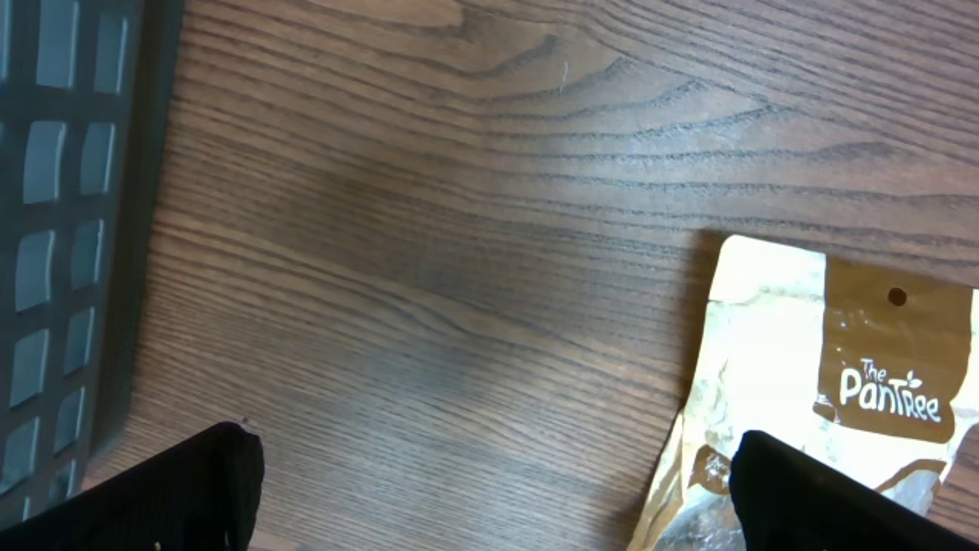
**Question:** How far is the packet at x=837, y=368 from me, looking through this camera in inches?
**Answer:** 8.3 inches

**Question:** Compared with the jaws, is the packet at x=837, y=368 on the left or the right?
**Answer:** right

